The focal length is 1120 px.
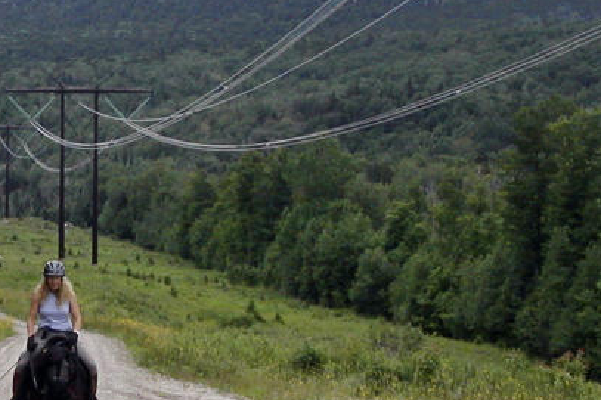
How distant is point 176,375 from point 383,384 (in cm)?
534

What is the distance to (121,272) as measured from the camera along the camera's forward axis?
73998 millimetres

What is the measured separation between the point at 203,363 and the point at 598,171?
1691 inches

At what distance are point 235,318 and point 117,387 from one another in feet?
116

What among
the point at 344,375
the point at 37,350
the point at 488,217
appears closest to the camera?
the point at 37,350

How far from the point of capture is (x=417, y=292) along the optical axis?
79.0 meters

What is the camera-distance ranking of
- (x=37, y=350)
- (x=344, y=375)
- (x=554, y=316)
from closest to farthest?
1. (x=37, y=350)
2. (x=344, y=375)
3. (x=554, y=316)

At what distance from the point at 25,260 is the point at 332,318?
21.8 meters

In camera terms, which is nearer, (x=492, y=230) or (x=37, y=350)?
(x=37, y=350)

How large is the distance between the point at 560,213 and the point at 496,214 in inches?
331

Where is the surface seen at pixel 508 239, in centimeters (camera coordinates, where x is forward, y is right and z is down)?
(7109, 1295, 246)

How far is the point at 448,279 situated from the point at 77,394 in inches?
2635

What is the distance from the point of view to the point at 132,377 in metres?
26.0

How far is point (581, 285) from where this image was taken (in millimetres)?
64237

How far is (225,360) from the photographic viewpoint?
30.0m

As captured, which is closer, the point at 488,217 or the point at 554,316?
the point at 554,316

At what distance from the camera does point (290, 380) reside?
93.2 ft

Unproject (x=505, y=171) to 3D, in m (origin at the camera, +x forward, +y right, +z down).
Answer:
(71.50, 12.88, -1.79)

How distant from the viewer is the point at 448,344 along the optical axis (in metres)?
67.3

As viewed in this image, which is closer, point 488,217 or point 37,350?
point 37,350

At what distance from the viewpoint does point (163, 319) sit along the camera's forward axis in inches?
1966

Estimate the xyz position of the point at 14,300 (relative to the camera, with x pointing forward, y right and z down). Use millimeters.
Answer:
(50695, -13103, 4595)

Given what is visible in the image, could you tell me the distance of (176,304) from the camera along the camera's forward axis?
196 ft
